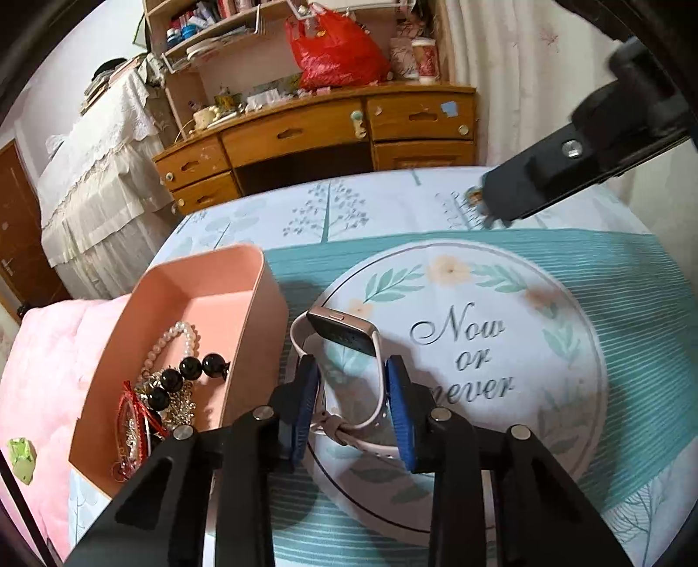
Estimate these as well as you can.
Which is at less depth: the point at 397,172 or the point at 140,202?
The point at 397,172.

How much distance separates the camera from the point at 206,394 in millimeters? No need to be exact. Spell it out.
One hundred forty-five millimetres.

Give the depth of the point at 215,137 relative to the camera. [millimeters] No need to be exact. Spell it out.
Seven hundred twenty-two millimetres.

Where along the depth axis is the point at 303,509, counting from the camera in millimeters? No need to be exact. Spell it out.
Ninety-eight millimetres.

